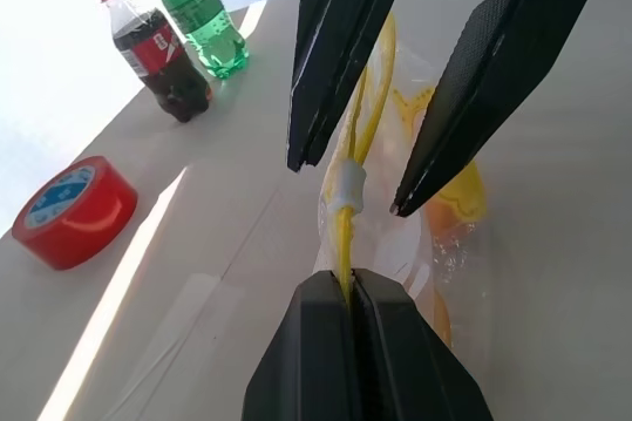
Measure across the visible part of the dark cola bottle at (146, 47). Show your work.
Physical size ~ 5.8 cm
Endpoints: (126, 61), (172, 30)
Size in pixels = sqrt((172 - 126)**2 + (61 - 30)**2) = 55 px
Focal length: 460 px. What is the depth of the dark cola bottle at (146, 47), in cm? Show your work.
Distance = focal length * physical size / size in pixels = 460 * 5.8 / 55 = 48.5 cm
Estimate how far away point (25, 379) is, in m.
0.36
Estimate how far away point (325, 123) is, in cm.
9.3
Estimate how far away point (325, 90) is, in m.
0.09
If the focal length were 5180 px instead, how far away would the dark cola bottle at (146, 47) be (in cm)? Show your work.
Distance = focal length * physical size / size in pixels = 5180 * 5.8 / 55 = 546.3 cm
